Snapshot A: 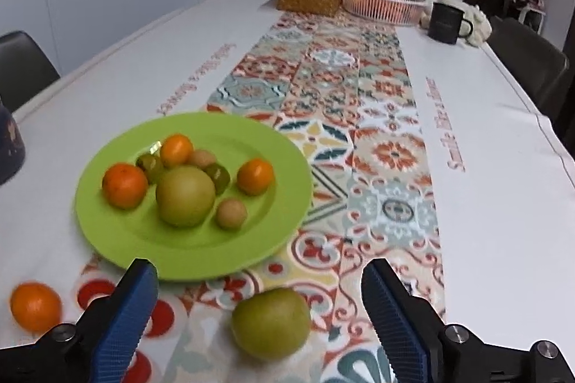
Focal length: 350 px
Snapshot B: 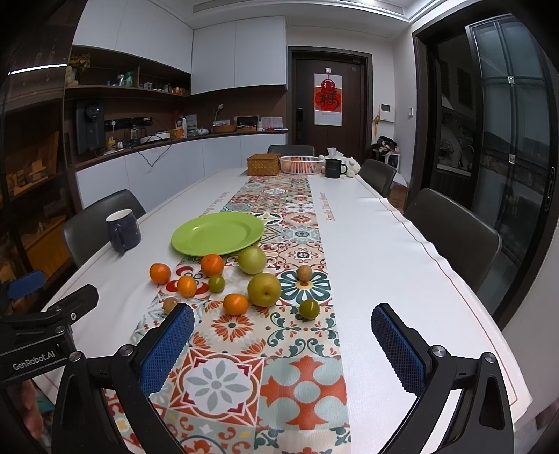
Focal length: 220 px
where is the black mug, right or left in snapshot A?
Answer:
right
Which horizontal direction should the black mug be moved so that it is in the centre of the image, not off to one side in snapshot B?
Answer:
right
